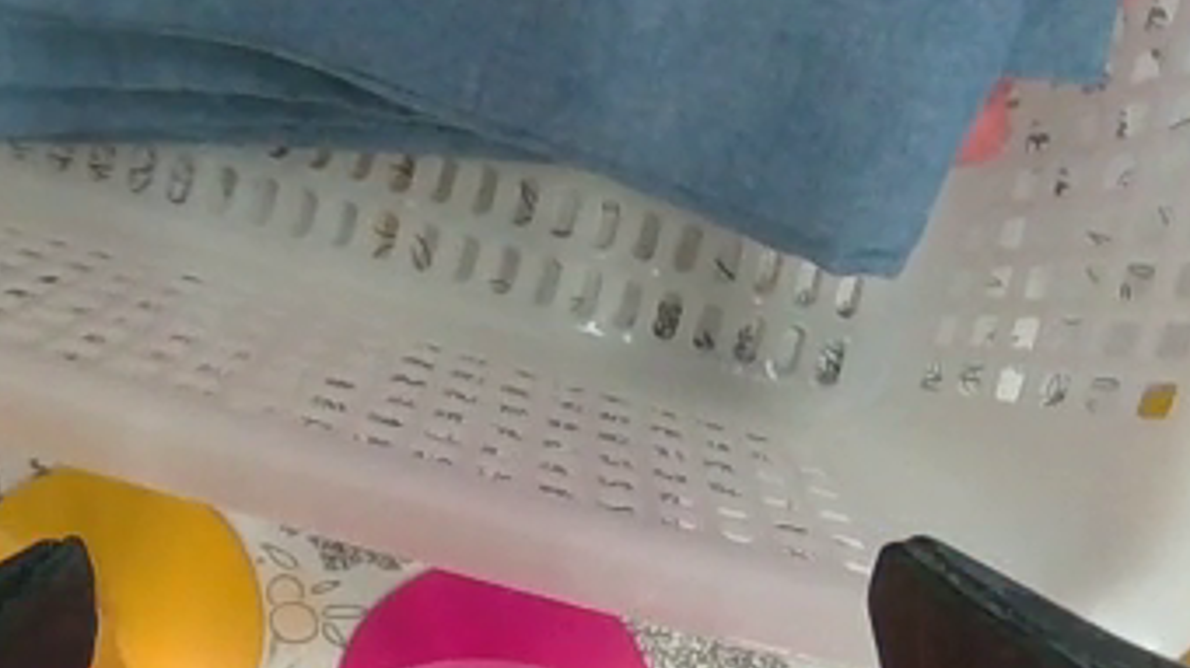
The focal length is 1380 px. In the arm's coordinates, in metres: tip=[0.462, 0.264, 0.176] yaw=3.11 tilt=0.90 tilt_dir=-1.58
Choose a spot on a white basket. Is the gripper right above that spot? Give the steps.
White basket: pixel (523, 375)
Where the gripper would land: (501, 530)
Error right in the picture ≈ 0.002 m
Error up in the picture ≈ 0.027 m
Picture right, in the arm's axes = (cos(yaw), sin(yaw)) = (cos(3.11), sin(3.11)) = (-1.000, 0.032)
Picture up, in the arm's axes = (-sin(yaw), cos(yaw)) = (-0.032, -1.000)
Move = error right × picture right + error up × picture up = 0.002 × (-1.000, 0.032) + 0.027 × (-0.032, -1.000) = (-0.003, -0.027) m
New position = tip + move = (0.462, 0.264) + (-0.003, -0.027) = (0.459, 0.237) m
Length of the move = √((-0.003)² + (-0.027)²) = 0.027 m
Lined up (within 0.02 m)? 0.027 ≥ 0.02, so no
